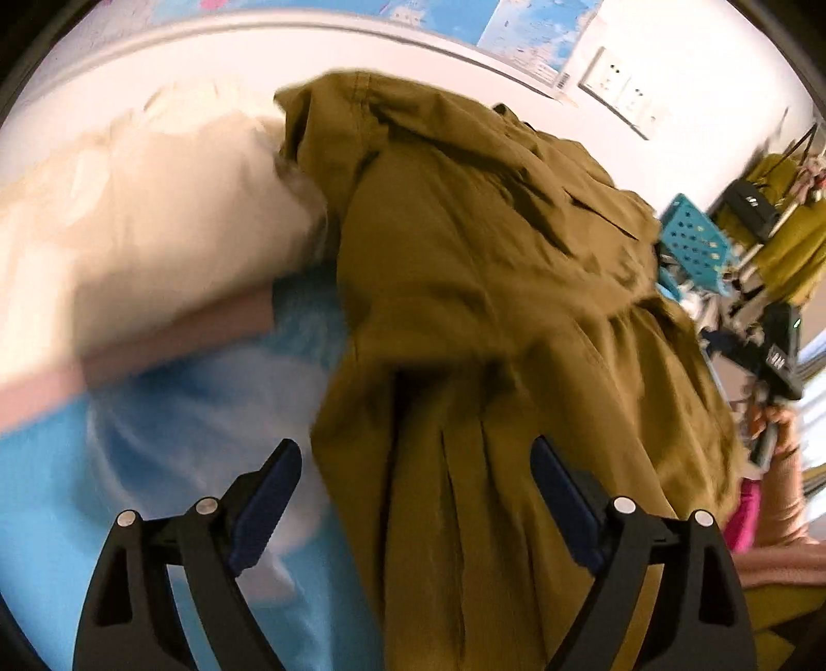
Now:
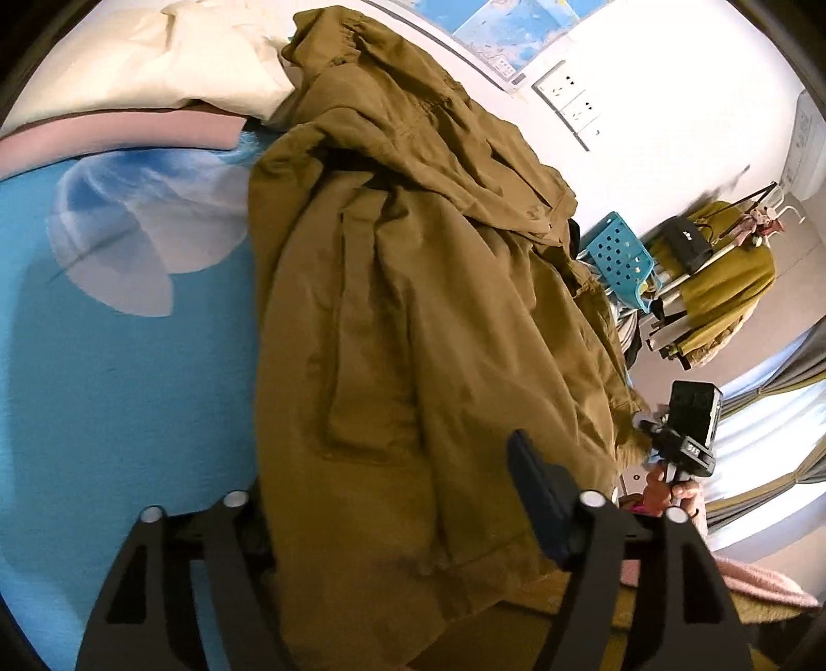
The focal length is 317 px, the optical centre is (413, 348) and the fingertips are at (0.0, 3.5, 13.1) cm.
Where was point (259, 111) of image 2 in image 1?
[284, 268]
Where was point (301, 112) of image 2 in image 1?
[347, 278]
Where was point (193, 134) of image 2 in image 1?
[213, 334]
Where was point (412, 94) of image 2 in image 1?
[472, 168]
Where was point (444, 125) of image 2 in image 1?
[522, 201]
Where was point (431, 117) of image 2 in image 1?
[503, 193]
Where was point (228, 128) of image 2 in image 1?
[254, 309]
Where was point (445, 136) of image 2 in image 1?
[525, 211]
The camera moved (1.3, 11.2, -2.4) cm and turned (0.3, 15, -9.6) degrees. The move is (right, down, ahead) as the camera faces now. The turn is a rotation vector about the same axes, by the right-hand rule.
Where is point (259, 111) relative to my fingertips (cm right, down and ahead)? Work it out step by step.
Same point in image 1: (284, 268)
Lens distortion: too large to triangulate
Estimated depth ≈ 15.3 cm
Right of the camera ≈ -10.6 cm
Down from the camera ≈ -16.3 cm
From the fingertips = (right, down, depth) - fingertips = (-10.6, -16.3, 15.3) - (0.0, 3.5, 13.1) = (-10.6, -19.8, 2.2) cm
Between the fingers? no
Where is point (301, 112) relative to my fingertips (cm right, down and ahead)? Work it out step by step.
Same point in image 1: (347, 278)
Lens distortion: too large to triangulate
Estimated depth ≈ 15.4 cm
Right of the camera ≈ -7.3 cm
Down from the camera ≈ -15.3 cm
From the fingertips = (right, down, depth) - fingertips = (-7.3, -15.3, 15.4) - (0.0, 3.5, 13.1) = (-7.3, -18.8, 2.3) cm
Between the fingers? no
